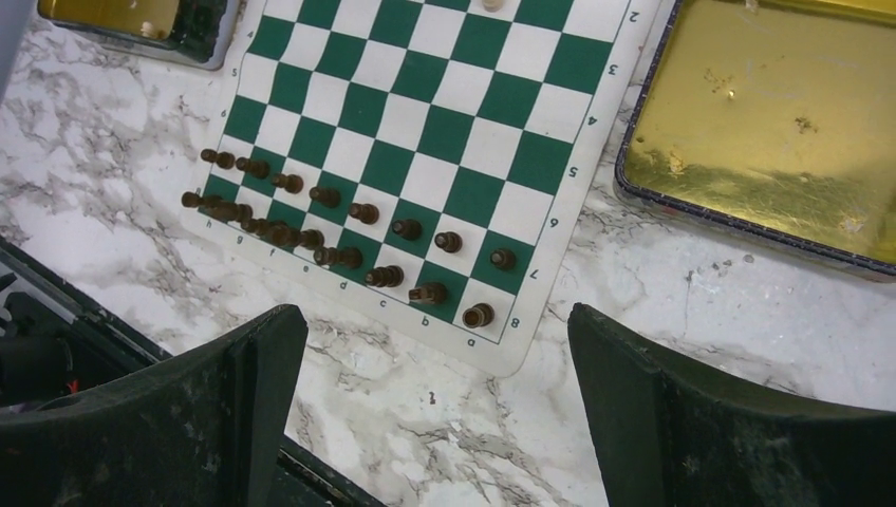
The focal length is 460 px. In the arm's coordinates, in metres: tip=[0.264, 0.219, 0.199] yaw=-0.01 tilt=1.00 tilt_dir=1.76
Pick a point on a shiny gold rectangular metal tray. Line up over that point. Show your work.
Shiny gold rectangular metal tray: pixel (757, 152)
Where the gripper would land: (521, 307)
Offset right in the image ≈ 0.148 m
Offset up in the image ≈ 0.092 m
Image right, in the arm's axes = (cos(yaw), sin(yaw)) = (cos(-0.01), sin(-0.01)) = (1.000, -0.010)
Image up, in the arm's axes = (-sin(yaw), cos(yaw)) = (0.010, 1.000)
Move = offset right * image right + offset up * image up = 0.148 * (1.000, -0.010) + 0.092 * (0.010, 1.000) = (0.149, 0.091) m
Target = tip + move = (0.264, 0.219) + (0.149, 0.091) = (0.413, 0.310) m
Length of the move = sqrt(0.149^2 + 0.091^2) = 0.175 m
Lined up already (within 0.02 m)? 0.175 >= 0.02, so no
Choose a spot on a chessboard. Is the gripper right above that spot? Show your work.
Chessboard: pixel (409, 129)
Where the gripper would land: (521, 307)
Offset right in the image ≈ -0.081 m
Offset up in the image ≈ 0.137 m
Image right, in the arm's axes = (cos(yaw), sin(yaw)) = (cos(-0.01), sin(-0.01)) = (1.000, -0.010)
Image up, in the arm's axes = (-sin(yaw), cos(yaw)) = (0.010, 1.000)
Move = offset right * image right + offset up * image up = -0.081 * (1.000, -0.010) + 0.137 * (0.010, 1.000) = (-0.080, 0.138) m
Target = tip + move = (0.264, 0.219) + (-0.080, 0.138) = (0.184, 0.357) m
Length of the move = sqrt((-0.080)^2 + 0.138^2) = 0.160 m
Lined up (within 0.02 m)? 0.160 >= 0.02, so no
